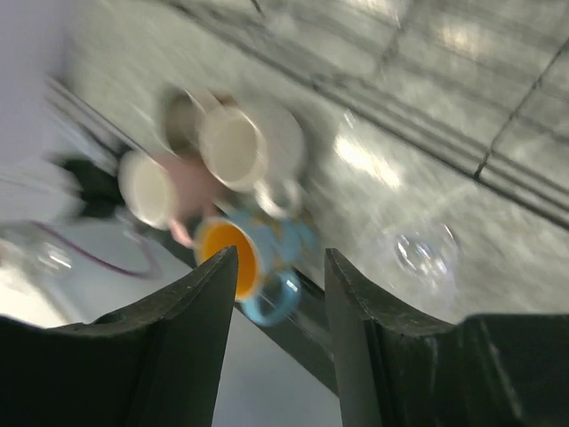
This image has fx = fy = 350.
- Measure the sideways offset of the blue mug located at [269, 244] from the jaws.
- left by 17 mm
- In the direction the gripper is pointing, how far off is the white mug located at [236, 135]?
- 233 mm
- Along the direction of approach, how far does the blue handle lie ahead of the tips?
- 100 mm
